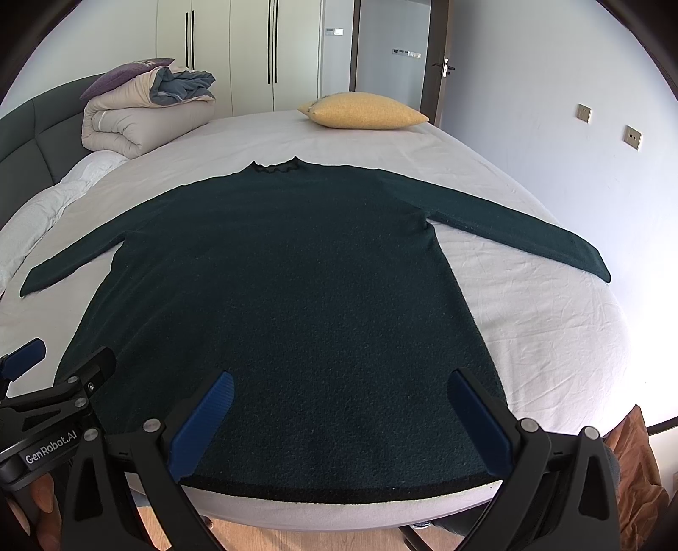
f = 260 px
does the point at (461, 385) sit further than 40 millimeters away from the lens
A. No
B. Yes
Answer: B
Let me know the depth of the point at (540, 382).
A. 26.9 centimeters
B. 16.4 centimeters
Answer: B
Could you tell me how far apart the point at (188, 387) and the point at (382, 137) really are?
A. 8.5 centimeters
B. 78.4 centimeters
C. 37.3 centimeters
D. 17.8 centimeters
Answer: B
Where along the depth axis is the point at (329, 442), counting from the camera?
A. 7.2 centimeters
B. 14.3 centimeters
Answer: B
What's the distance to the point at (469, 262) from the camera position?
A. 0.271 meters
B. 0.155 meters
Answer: A
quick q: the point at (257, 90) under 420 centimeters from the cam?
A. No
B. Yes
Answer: B
